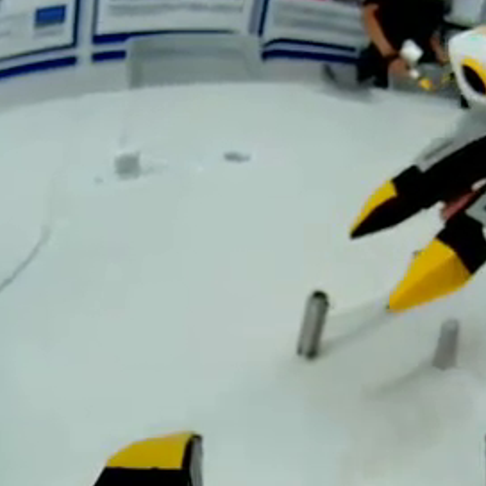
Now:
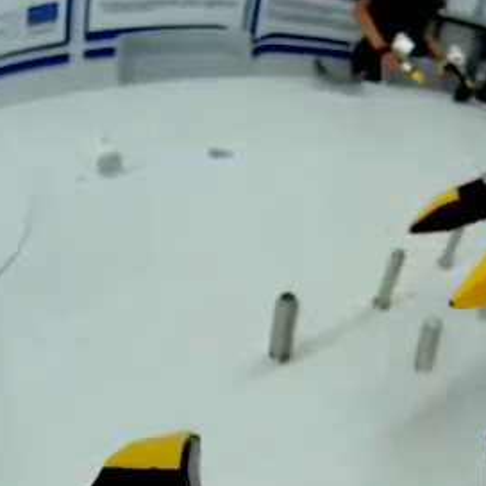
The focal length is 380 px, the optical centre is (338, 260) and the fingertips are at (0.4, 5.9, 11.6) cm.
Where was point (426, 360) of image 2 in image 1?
[445, 359]
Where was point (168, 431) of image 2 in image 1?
[171, 431]
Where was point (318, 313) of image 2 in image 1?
[342, 311]
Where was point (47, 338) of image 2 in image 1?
[65, 338]
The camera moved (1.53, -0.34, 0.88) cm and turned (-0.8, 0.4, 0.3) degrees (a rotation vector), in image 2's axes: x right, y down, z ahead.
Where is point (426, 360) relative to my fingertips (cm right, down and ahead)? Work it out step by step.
Same point in image 1: (445, 359)
Lens distortion: too large to triangulate
Depth by eye ≈ 28.6 cm
Right of the camera ≈ 6.9 cm
Down from the camera ≈ 7.8 cm
From the fingertips = (right, down, depth) - fingertips = (6.9, 7.8, 28.6) - (0.4, 5.9, 11.6) = (6.5, 1.9, 17.0) cm
Is that point where the fingertips would close? no
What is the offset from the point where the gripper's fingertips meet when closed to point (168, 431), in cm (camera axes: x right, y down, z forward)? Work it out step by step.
Same point in image 1: (171, 431)
Lens distortion: too large to triangulate
Depth by eye ≈ 20.0 cm
Right of the camera ≈ -10.4 cm
Down from the camera ≈ 10.5 cm
From the fingertips = (right, down, depth) - fingertips = (-10.4, 10.5, 20.0) - (0.4, 5.9, 11.6) = (-10.8, 4.6, 8.4) cm
Is that point where the fingertips would close? no
